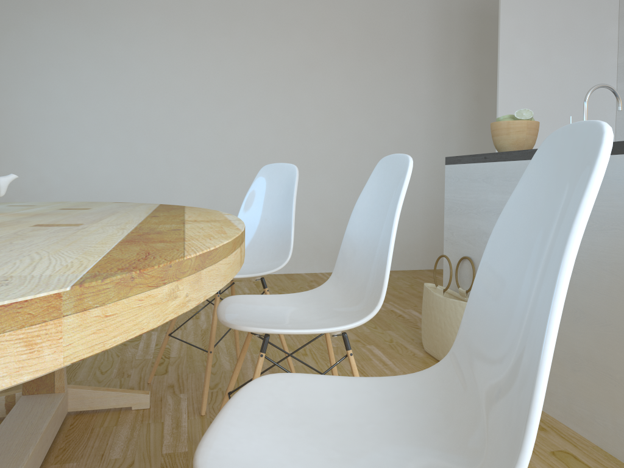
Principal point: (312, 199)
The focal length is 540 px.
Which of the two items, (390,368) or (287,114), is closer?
(390,368)

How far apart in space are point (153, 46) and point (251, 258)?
9.34ft

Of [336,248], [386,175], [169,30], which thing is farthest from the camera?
[336,248]

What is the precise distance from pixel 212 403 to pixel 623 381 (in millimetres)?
1360

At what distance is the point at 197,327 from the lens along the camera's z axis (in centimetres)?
301

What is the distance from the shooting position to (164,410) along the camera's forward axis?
192cm

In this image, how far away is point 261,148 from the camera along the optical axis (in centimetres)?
471

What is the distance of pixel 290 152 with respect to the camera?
15.7 feet

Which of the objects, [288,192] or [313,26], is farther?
[313,26]

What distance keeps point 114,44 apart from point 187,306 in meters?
4.26

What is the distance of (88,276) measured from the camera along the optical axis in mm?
518

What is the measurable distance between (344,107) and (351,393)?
13.6 ft

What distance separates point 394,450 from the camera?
0.75m

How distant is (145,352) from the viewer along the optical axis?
2.57m

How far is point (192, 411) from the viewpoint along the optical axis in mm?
1914

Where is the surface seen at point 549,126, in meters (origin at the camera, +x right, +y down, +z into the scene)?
(1.68, -0.52, 3.81)

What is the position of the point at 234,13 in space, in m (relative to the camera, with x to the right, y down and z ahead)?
(-0.66, -1.59, 4.62)

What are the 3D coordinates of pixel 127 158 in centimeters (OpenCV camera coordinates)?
(-153, -35, 446)

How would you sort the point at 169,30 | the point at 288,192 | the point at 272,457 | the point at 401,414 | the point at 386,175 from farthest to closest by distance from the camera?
the point at 169,30, the point at 288,192, the point at 386,175, the point at 401,414, the point at 272,457

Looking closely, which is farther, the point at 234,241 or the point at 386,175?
the point at 386,175

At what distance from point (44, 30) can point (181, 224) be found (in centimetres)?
391

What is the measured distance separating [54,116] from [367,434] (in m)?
4.25

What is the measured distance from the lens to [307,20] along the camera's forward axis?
4766 mm
